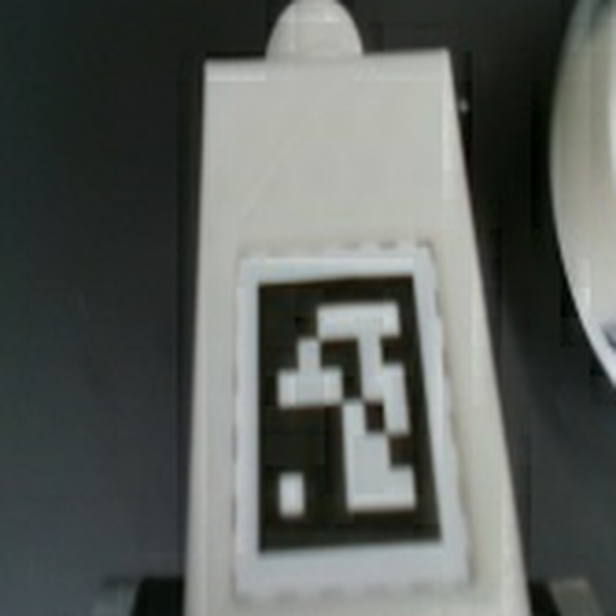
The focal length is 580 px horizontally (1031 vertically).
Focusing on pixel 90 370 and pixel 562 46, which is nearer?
pixel 90 370

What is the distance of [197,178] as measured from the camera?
7.10 inches

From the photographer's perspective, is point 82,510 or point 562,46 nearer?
point 82,510

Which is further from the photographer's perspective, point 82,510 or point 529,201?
point 529,201

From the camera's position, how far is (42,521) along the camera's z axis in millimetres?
167

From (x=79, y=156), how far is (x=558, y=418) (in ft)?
0.51

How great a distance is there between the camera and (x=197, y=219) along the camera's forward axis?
17.9 centimetres

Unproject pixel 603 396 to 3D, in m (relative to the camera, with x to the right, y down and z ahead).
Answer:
(0.093, 0.016, 0.186)

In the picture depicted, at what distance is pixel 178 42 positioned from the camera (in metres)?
0.18

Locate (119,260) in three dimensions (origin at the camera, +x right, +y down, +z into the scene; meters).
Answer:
(-0.057, -0.008, 0.176)

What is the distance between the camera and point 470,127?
0.624 feet

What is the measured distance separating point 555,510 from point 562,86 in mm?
75

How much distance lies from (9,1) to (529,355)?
17.3 centimetres

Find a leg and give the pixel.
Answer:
[333, 348]

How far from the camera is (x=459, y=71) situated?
0.19 m

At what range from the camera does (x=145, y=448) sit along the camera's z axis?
17.2cm

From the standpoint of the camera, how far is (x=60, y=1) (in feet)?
0.59
